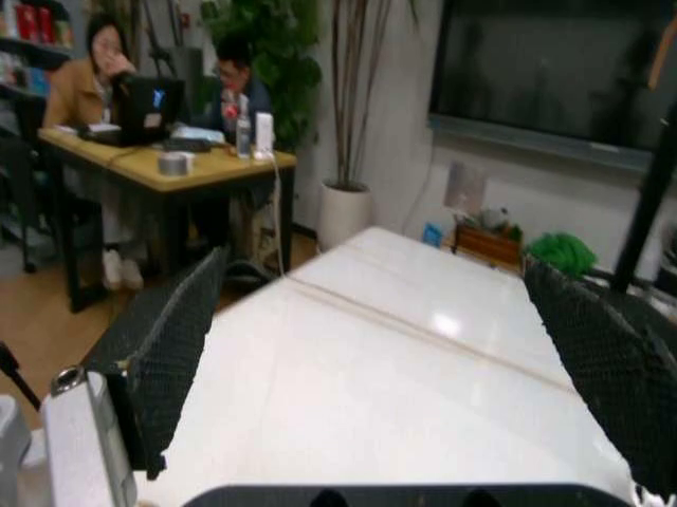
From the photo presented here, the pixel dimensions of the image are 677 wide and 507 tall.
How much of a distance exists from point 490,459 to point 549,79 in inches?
78.69

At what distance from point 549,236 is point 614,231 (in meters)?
0.380

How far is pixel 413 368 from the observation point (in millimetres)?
491

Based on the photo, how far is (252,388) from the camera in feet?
1.383

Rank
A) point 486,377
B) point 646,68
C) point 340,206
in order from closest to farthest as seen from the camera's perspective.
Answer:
point 486,377, point 646,68, point 340,206

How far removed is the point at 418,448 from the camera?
0.379 meters

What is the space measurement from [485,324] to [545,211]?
181.1 centimetres

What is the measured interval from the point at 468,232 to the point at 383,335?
5.196 feet

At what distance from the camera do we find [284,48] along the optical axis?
2.378m

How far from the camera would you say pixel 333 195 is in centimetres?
234.0

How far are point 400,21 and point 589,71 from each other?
3.724ft

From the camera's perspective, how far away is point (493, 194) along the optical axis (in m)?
2.208

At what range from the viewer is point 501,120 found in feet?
6.598

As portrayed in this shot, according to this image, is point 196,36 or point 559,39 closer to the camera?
point 559,39

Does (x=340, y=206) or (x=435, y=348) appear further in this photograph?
(x=340, y=206)

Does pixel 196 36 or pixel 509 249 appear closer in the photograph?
pixel 509 249

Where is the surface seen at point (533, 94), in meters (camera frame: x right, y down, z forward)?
(1.110, -0.693, 1.904)

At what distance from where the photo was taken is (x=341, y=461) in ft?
1.171

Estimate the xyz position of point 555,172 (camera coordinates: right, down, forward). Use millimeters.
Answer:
(1301, -383, 2007)

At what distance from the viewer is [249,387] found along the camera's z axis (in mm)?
423

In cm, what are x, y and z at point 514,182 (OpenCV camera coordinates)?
(111.7, -36.0, 213.0)

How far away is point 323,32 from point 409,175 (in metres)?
1.061

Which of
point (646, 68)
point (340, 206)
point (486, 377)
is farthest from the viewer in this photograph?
point (340, 206)
